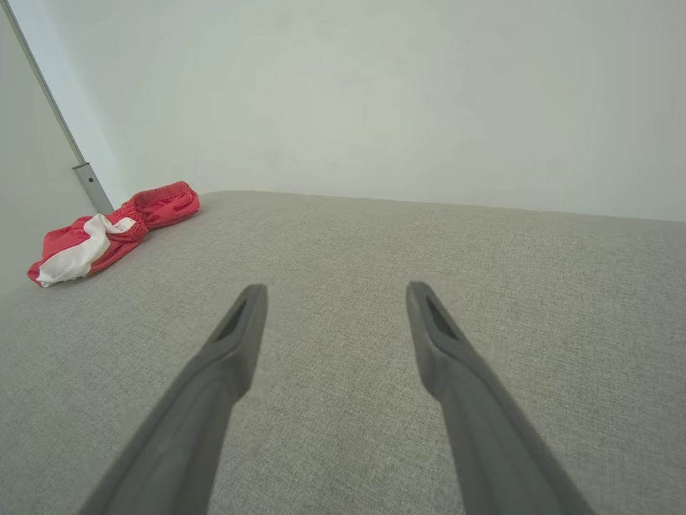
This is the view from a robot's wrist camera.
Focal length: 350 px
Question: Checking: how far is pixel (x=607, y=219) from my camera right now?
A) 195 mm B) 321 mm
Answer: B

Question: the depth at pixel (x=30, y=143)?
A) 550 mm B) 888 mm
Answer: B

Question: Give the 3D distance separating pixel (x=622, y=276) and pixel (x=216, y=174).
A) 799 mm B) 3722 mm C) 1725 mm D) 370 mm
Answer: A

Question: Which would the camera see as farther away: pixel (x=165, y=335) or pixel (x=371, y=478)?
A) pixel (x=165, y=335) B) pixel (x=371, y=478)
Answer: A

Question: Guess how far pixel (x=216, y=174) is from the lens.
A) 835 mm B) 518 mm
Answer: A

